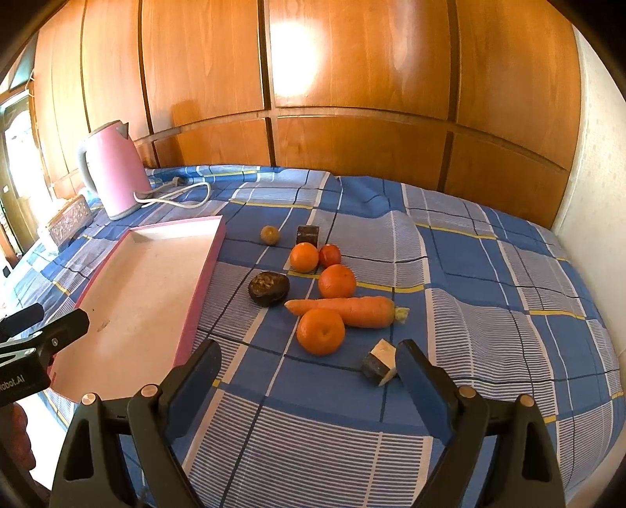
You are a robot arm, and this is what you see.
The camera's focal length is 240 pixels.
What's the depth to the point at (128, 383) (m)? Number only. 0.167
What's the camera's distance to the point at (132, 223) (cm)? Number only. 41.3
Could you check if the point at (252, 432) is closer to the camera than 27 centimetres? yep
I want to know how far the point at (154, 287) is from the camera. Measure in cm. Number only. 26.7
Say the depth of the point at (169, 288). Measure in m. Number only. 0.265
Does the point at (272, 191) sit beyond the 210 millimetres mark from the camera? yep
